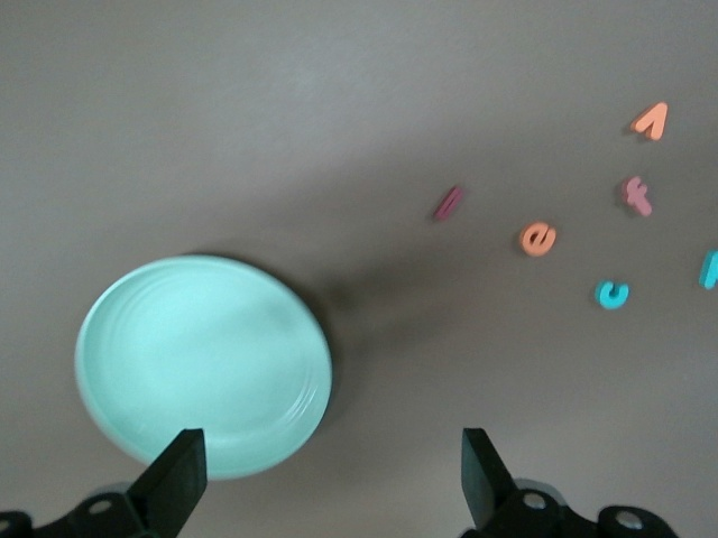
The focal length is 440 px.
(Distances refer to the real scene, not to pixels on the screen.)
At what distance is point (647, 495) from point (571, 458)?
9.9 cm

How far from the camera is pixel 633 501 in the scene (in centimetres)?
43.8

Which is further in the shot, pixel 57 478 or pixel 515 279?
pixel 57 478

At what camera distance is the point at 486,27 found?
0.985 feet

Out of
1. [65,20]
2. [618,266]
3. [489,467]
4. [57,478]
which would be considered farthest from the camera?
[57,478]

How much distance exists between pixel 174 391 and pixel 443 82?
12.86 inches

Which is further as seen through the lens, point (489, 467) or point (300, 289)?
point (300, 289)

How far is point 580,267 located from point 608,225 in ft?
0.128

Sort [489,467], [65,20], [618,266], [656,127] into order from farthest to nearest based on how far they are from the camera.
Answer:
[618,266] > [656,127] > [65,20] > [489,467]

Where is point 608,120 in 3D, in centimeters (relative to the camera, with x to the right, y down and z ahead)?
(18.5, -11.5, 32.3)

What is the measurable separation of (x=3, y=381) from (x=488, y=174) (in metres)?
0.433

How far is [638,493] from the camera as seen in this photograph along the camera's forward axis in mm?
435

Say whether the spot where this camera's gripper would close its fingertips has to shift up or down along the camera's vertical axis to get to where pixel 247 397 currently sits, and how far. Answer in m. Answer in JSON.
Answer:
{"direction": "down", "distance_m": 0.043}

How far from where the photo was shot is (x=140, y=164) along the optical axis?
0.316m

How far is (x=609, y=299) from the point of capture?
36.1cm

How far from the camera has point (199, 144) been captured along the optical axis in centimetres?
31.4

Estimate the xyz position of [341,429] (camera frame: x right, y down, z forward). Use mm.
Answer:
(-19, 142, 394)

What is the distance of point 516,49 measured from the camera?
0.306 metres

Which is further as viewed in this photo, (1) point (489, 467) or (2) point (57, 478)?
(2) point (57, 478)

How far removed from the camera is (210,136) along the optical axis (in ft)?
1.026

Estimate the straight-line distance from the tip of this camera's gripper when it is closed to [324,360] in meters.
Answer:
0.183

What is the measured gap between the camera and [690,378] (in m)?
0.396

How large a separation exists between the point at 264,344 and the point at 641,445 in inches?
14.62

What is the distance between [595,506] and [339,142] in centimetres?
43.4

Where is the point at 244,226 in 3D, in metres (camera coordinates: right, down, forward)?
(-0.091, -0.036, 0.334)

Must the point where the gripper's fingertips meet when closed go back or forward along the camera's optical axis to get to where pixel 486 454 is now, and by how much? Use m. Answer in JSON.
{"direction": "back", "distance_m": 0.036}

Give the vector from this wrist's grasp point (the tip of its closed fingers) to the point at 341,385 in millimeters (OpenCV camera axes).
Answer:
(-8, 35, 216)
